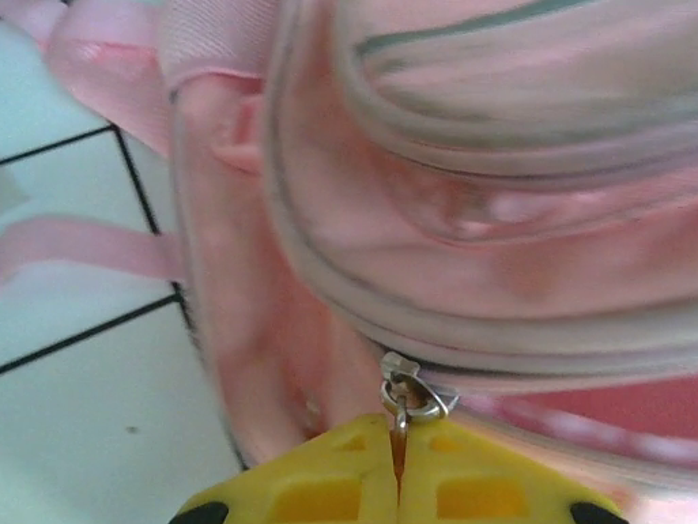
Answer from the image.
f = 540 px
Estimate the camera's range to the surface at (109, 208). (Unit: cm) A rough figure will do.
25 cm

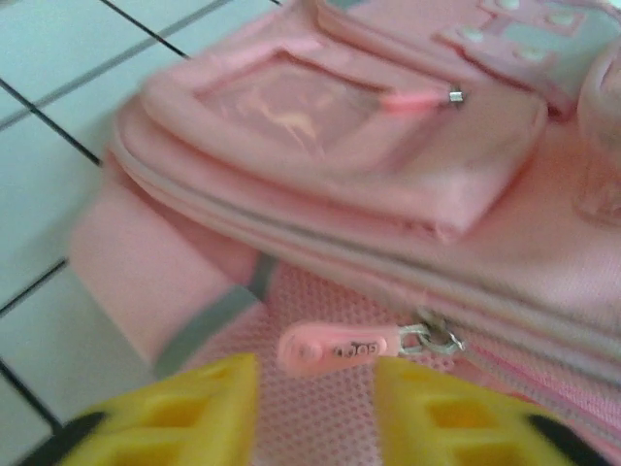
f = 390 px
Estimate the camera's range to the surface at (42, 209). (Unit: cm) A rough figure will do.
21 cm

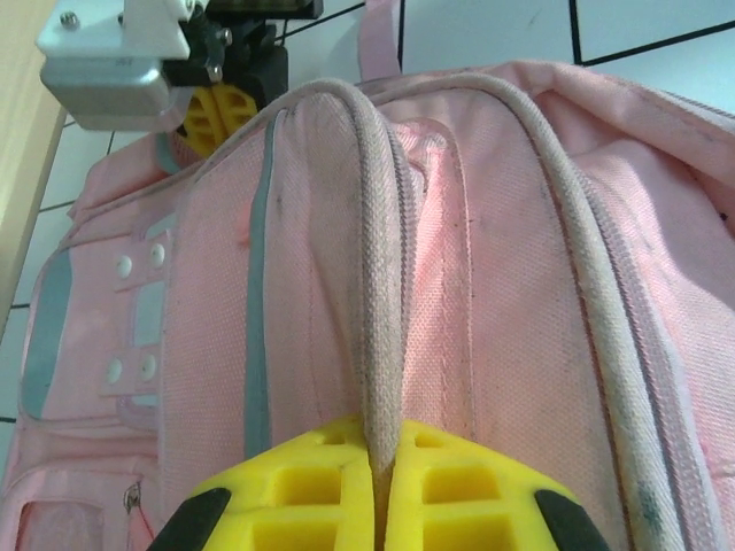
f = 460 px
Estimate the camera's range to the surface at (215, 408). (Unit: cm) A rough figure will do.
16 cm

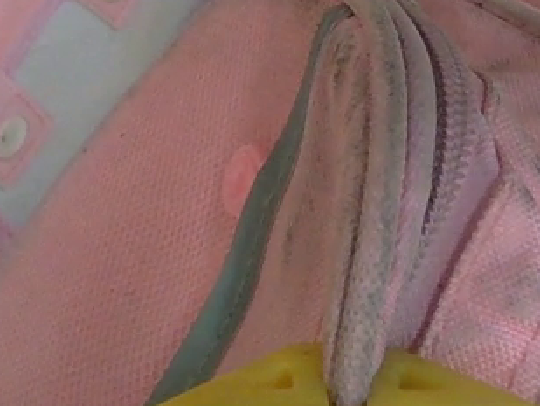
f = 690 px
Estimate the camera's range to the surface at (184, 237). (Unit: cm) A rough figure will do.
15 cm

